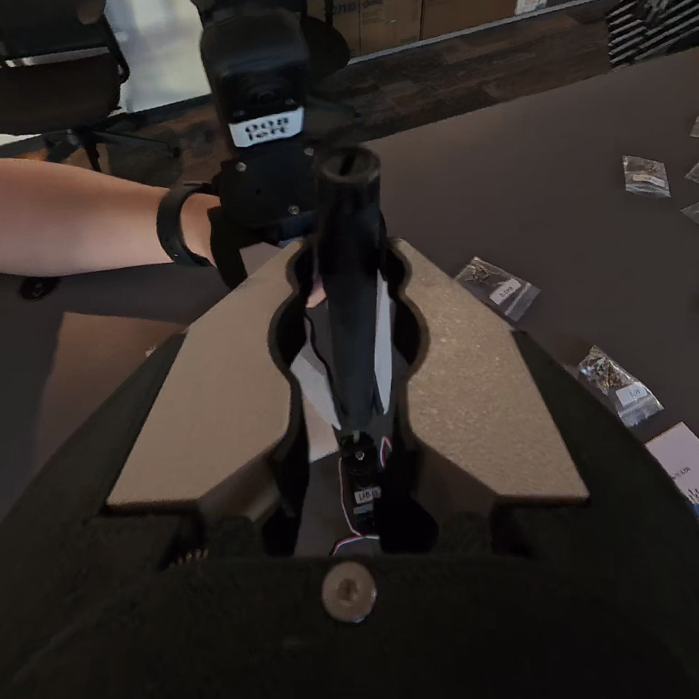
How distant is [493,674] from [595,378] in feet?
1.067

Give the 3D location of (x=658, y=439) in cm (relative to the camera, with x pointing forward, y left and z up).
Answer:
(31.3, -21.1, -5.6)

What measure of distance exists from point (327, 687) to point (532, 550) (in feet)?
0.097

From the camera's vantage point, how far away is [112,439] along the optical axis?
0.076 meters

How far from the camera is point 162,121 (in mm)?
2217

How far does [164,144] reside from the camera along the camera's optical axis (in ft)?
6.630

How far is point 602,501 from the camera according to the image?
2.63 inches

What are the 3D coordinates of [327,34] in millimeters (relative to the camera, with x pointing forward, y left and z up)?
(1728, 93, 1371)

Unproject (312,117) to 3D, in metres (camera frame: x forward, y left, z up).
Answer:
(2.153, 0.186, 1.224)

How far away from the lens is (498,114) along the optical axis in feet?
1.603

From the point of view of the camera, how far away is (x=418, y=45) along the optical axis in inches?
99.21

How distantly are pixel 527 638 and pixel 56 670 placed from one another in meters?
0.048

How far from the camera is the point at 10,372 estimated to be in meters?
0.356

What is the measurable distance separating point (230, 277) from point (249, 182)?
0.187ft

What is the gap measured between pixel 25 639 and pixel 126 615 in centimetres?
1.3

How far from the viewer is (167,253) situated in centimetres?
33.0

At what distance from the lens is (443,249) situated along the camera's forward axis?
396 millimetres
